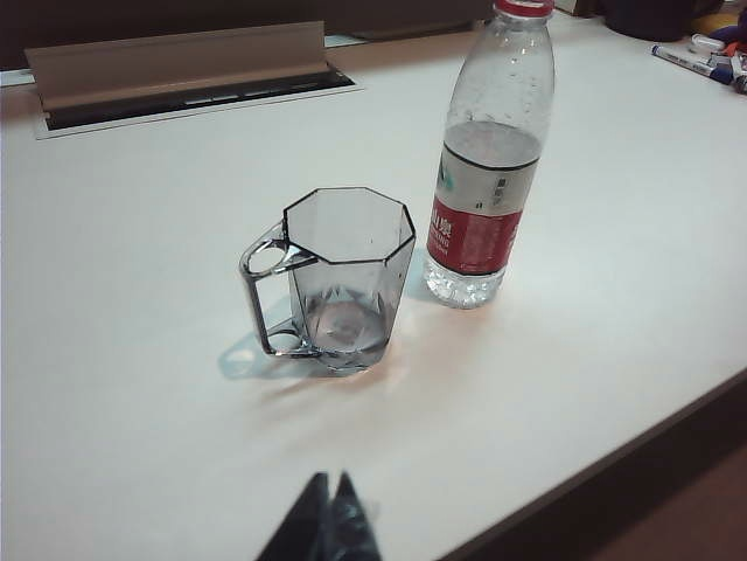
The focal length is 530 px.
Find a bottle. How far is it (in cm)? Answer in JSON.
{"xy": [502, 99], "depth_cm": 31.0}
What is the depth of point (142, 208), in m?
0.48
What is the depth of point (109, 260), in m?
0.43
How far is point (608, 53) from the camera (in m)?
0.90
